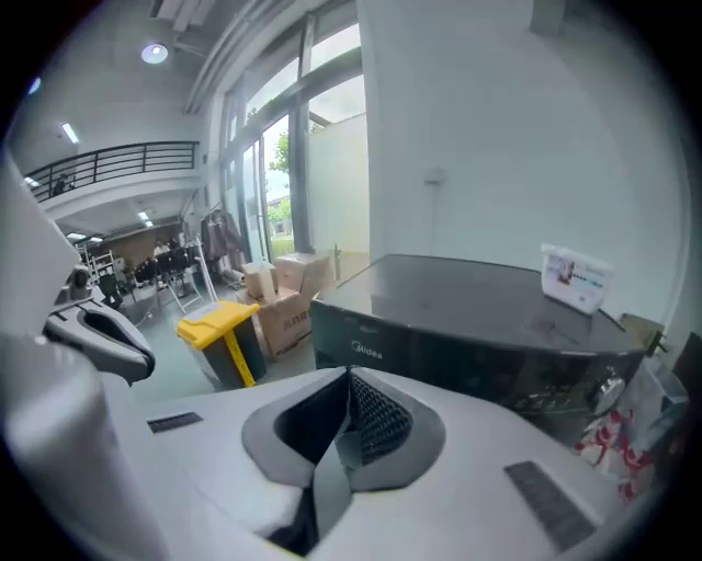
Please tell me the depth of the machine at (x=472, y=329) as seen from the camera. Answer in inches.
Close to 6.6 in.

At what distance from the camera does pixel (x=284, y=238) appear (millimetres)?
2084 mm.

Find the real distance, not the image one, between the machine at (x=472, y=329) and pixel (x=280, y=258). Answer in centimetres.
~159.8 cm

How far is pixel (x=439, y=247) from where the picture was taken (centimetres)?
The depth is 85.4 cm.

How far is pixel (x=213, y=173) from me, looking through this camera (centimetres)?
Maybe 254.8 cm.

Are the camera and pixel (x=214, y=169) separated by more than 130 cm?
yes

